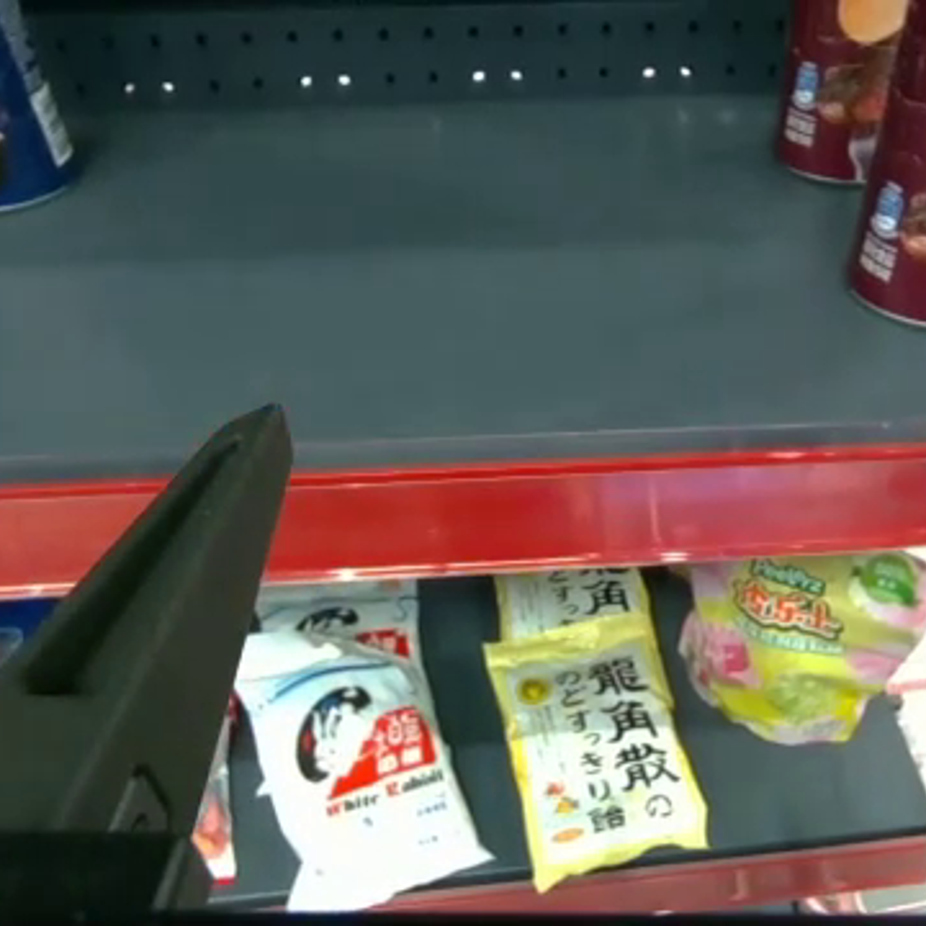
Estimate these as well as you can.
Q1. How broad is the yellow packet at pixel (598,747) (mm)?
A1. About 118 mm

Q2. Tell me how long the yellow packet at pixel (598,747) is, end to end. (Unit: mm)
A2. About 180 mm

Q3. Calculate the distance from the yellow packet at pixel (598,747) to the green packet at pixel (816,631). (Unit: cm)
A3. About 17.7 cm

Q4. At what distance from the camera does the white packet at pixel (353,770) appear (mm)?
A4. About 578 mm

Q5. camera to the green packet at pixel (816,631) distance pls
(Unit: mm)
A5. About 571 mm

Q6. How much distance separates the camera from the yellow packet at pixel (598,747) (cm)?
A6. About 61.4 cm

